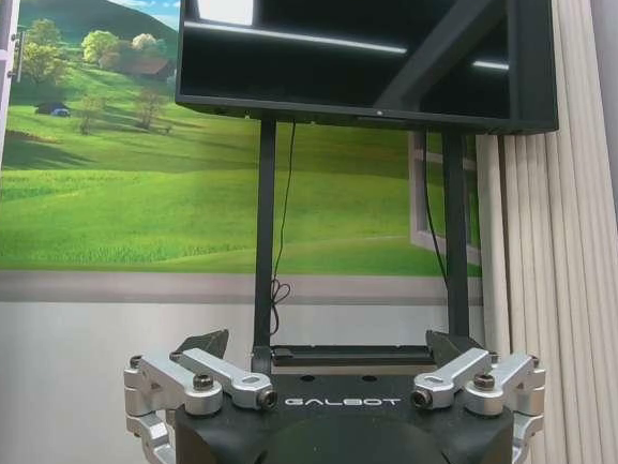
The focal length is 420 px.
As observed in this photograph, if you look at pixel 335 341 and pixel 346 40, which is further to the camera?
pixel 335 341

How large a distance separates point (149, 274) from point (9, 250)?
1.227 feet

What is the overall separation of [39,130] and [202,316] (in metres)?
0.694

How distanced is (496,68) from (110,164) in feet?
3.468

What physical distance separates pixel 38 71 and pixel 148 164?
41.6 centimetres

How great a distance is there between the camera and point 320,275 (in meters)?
1.175

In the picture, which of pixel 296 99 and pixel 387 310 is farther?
pixel 387 310

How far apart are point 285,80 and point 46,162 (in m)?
0.708

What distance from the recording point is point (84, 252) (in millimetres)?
1124

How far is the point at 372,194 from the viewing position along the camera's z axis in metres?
1.225

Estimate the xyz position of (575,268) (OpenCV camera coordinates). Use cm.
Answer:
(70.6, 9.7, 110.2)

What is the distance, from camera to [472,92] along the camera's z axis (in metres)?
1.049

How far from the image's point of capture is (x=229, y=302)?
1.140 m

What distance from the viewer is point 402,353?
0.960 metres

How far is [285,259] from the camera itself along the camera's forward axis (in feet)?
3.848

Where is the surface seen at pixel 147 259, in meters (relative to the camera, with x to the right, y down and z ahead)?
(-0.440, 0.076, 1.137)

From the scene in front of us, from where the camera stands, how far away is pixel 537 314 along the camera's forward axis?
3.519 ft

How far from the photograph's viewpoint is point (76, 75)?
119.9 cm

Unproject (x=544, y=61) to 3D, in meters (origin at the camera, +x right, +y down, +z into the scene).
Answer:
(0.609, -0.440, 1.087)

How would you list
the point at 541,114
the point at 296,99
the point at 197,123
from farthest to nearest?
the point at 197,123, the point at 541,114, the point at 296,99

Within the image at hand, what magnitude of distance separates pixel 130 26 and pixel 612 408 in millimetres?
1678

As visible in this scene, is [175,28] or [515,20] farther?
[175,28]

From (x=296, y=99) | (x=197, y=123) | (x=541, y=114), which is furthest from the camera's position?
(x=197, y=123)
